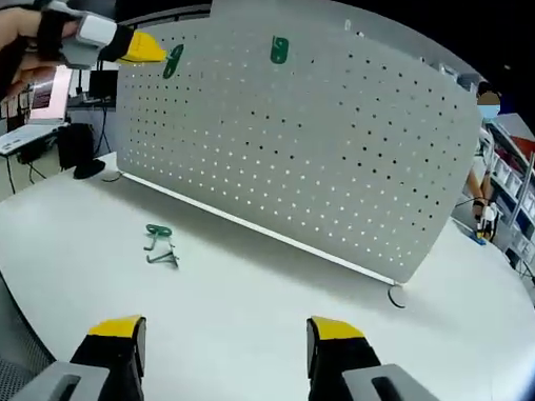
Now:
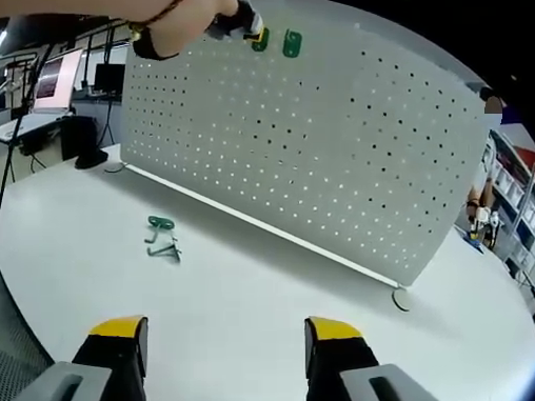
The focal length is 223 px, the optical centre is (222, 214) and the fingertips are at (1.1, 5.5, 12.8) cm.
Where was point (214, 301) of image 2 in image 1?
[212, 304]
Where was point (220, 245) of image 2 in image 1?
[218, 250]
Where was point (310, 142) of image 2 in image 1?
[301, 146]
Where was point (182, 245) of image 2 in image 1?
[180, 251]
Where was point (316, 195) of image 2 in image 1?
[309, 198]
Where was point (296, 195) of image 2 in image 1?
[289, 198]
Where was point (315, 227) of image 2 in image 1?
[309, 229]
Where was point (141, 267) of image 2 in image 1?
[140, 273]
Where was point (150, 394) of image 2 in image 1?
[147, 393]
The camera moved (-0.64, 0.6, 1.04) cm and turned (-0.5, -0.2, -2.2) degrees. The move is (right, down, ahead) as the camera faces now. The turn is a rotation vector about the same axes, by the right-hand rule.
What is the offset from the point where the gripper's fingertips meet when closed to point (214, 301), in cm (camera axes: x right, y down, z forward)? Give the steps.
Same point in image 1: (212, 304)
Lens distortion: small
With the camera's turn undone = (212, 304) rotated by (0.5, 0.2, 2.2) degrees = (209, 301)
Disparity in x = 209 - 214 = -5 px, too small to triangulate
Depth: about 25.2 cm
Right of the camera: about -0.9 cm
Down from the camera: about 10.4 cm
Offset = (right, down, depth) - fingertips = (-0.9, 10.4, 25.2) - (1.1, 5.5, 12.8) = (-2.0, 4.9, 12.4) cm
If I closed now, would that point be between the fingertips? no
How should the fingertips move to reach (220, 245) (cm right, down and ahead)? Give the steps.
Same point in image 1: (218, 250)
Lens distortion: small
With the camera's turn undone = (218, 250) rotated by (0.5, 0.2, 2.2) degrees = (217, 248)
Disparity in x = 217 - 220 = -3 px, too small to triangulate
Depth: about 34.0 cm
Right of the camera = (x - centre x) * depth / focal length = (220 - 222) * 34.0 / 223 = -0.3 cm
Down from the camera = (y - centre y) * depth / focal length = (245 - 214) * 34.0 / 223 = 4.7 cm
Offset = (right, down, depth) - fingertips = (-0.3, 4.7, 34.0) - (1.1, 5.5, 12.8) = (-1.4, -0.8, 21.2) cm
If I closed now, would that point be between the fingertips? no
